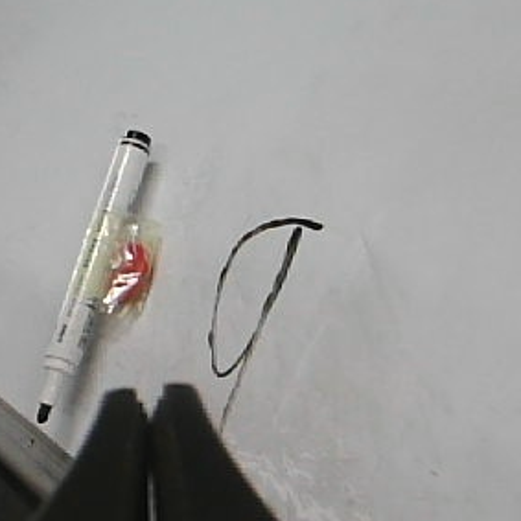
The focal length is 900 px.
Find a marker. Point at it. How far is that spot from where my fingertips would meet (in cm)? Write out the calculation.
Where the fingertips would meet: at (150, 452), depth ≈ 11.7 cm
Marker: at (127, 170), depth ≈ 40.8 cm
Ahead = object depth - fingertip depth = 40.8 - 11.7 = 29.1 cm
Right of the fingertips ≈ -0.9 cm
Down from the fingertips ≈ -4.9 cm
Straight-line distance = √(ahead² + right² + down²) = √(29.1² + (-0.9)² + (-4.9)²) = 29.5 cm
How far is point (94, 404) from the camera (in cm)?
38.6
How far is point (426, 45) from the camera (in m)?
0.349
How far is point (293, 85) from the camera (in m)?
0.387
